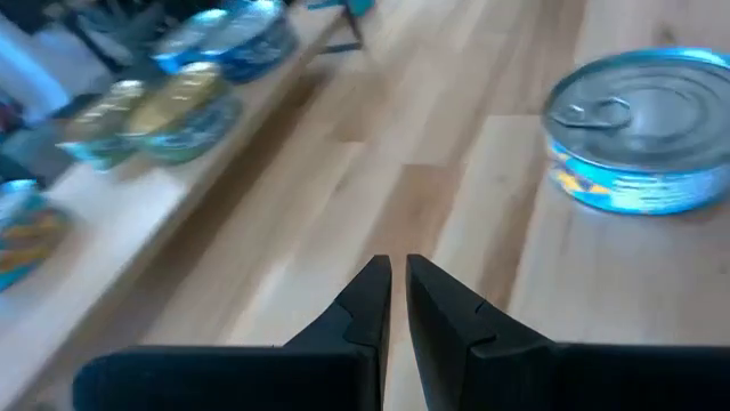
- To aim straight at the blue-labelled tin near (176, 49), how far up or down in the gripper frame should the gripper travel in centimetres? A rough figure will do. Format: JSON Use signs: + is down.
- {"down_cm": -8}
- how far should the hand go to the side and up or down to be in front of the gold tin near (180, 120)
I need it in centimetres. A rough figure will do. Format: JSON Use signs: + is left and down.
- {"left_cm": 14, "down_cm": -3}
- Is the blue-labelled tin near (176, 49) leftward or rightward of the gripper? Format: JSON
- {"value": "left"}
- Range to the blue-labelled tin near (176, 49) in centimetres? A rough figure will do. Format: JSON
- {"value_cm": 36}
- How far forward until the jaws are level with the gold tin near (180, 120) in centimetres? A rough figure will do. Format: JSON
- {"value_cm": 16}
